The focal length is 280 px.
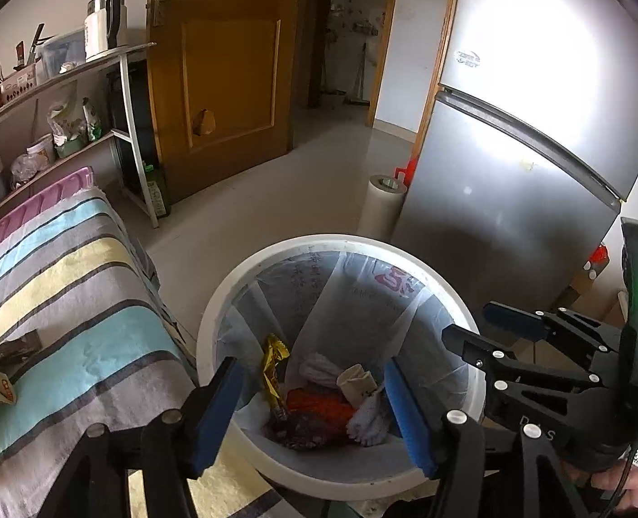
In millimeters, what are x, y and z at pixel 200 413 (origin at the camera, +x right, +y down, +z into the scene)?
(-36, 46, 70)

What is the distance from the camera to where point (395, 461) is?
0.547 feet

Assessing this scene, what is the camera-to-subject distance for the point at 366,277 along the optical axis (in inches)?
12.13

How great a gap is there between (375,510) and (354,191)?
1.284m

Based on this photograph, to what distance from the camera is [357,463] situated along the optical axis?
7.42 inches

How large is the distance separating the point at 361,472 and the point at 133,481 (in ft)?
0.506

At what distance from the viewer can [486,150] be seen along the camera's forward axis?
0.480 meters

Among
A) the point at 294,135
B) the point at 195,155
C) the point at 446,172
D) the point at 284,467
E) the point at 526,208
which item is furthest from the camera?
the point at 294,135

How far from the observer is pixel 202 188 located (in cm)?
122.3

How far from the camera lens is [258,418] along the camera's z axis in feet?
0.759

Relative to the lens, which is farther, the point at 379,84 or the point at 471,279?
the point at 379,84

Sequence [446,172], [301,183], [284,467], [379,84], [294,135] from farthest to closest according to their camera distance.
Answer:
[379,84], [294,135], [301,183], [446,172], [284,467]

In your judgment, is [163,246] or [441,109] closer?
[441,109]

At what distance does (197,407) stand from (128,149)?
1214mm

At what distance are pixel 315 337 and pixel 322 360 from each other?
3.3 cm

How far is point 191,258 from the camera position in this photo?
2.952 ft

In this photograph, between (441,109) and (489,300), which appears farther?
(489,300)

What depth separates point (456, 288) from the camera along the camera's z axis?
0.698m

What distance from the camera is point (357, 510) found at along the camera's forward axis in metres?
0.388

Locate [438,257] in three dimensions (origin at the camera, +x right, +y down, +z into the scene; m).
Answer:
(0.316, -0.010, 0.695)

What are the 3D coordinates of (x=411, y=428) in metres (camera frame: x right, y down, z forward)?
(0.030, 0.053, 0.073)

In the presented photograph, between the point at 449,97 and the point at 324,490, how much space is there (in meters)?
0.671

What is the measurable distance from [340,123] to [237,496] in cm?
254.6
